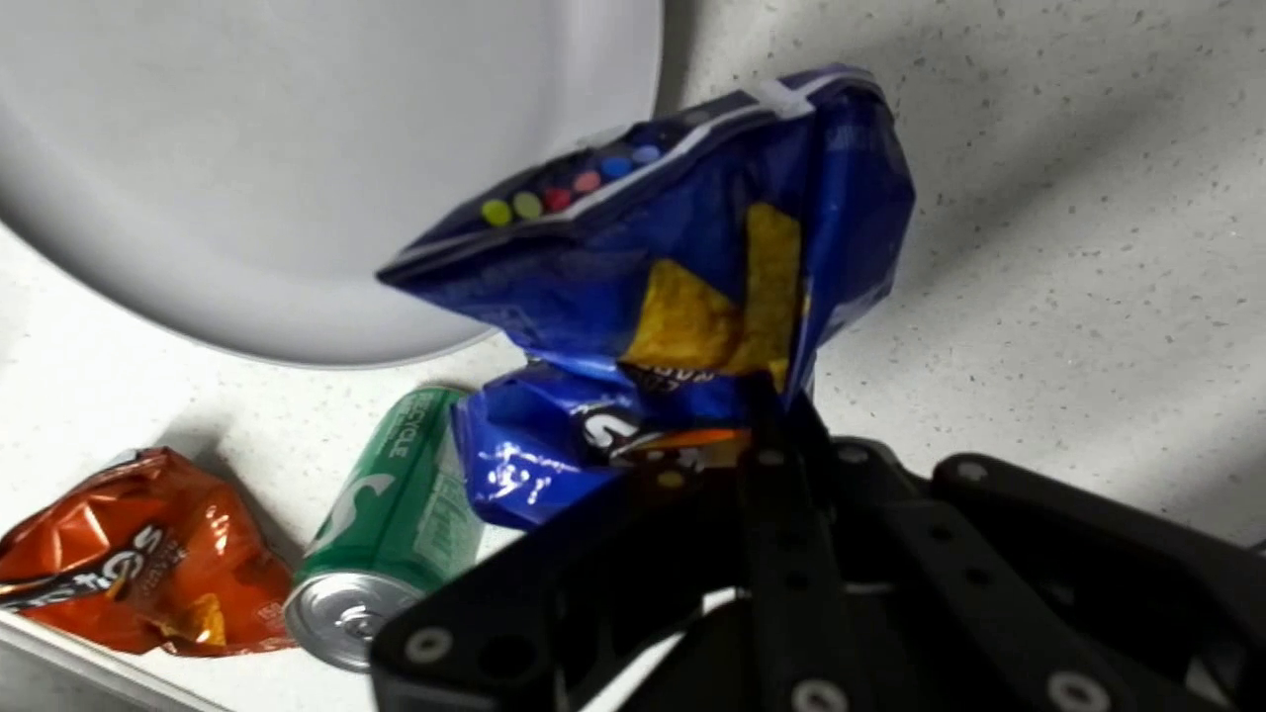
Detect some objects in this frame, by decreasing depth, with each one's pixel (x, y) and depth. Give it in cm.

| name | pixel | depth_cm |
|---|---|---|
| red chip bag | [151, 550] | 32.4 |
| gray round plate | [238, 177] | 26.7 |
| green soda can | [403, 526] | 24.4 |

